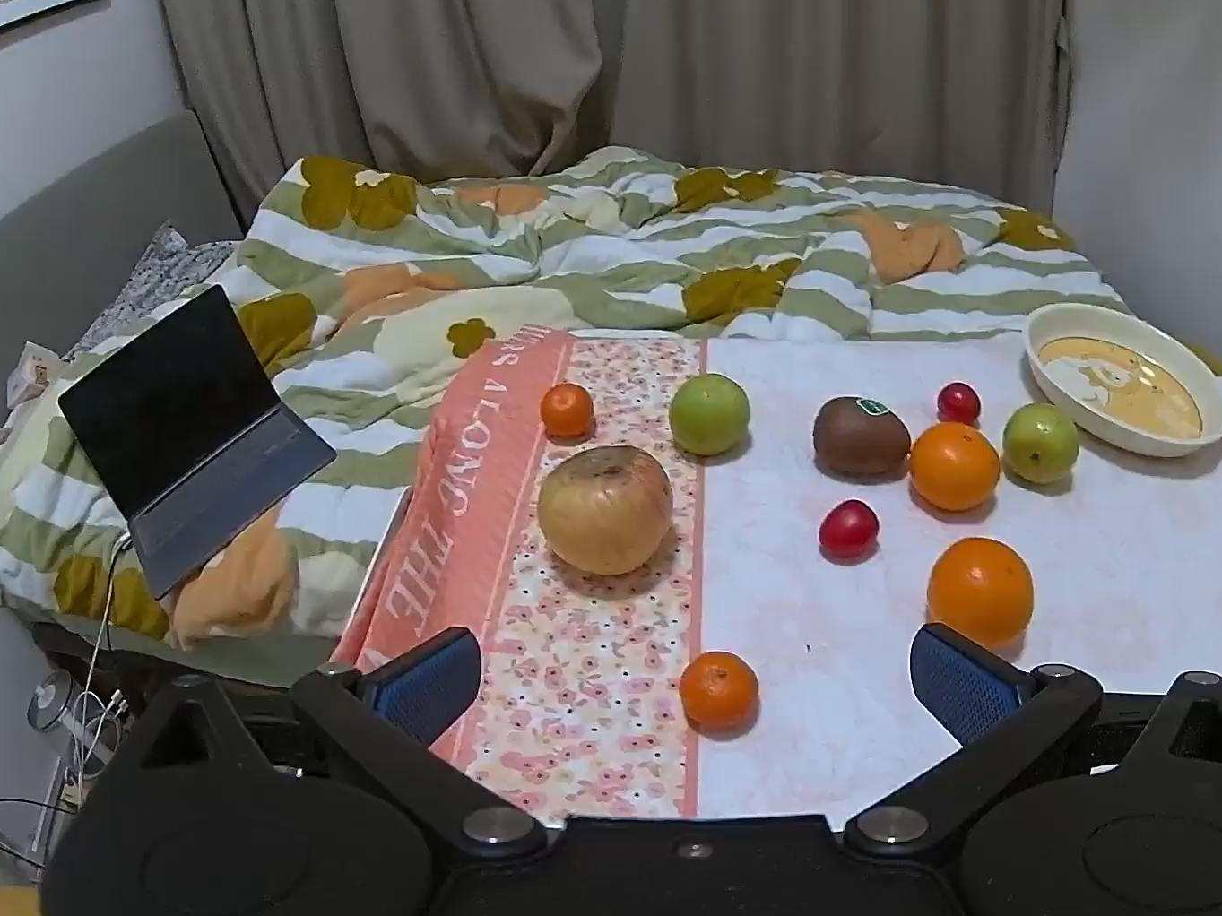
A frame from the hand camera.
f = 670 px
Q: For an observer way out past the yellow apple at pixel (604, 508) and the open laptop at pixel (185, 439), facing the camera, which would be the foreground object, the yellow apple at pixel (604, 508) or the open laptop at pixel (185, 439)?
A: the open laptop
Q: To crop the open laptop at pixel (185, 439) out of this picture while leaving the yellow apple at pixel (604, 508) in, which edge, left or right, should the crop come from?
A: left
Q: Suppose another picture is butted against this photo's right edge. Is the kiwi at pixel (860, 436) nearer that shared border than the opposite edge?
A: yes
Q: If this photo were printed on thin paper and viewed from the back against a light, which side would the kiwi at pixel (860, 436) be on, left or right?
A: left
Q: If you number the objects in this photo along a horizontal line so that the open laptop at pixel (185, 439) gets a smaller number than the yellow apple at pixel (604, 508), do you start counting from the right or left?
A: left
